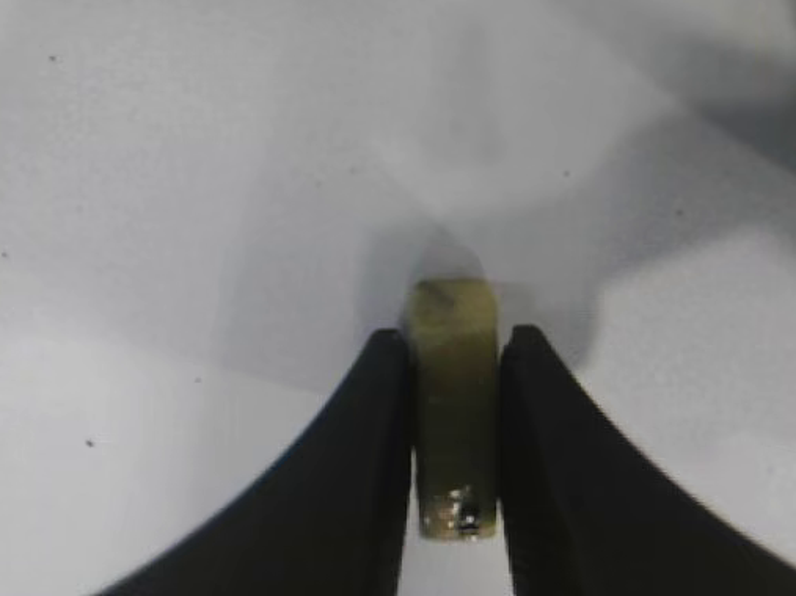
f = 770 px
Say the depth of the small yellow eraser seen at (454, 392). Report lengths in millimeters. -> 107
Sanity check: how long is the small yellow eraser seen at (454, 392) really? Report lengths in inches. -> 1.4
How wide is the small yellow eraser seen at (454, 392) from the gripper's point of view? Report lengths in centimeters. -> 1.1
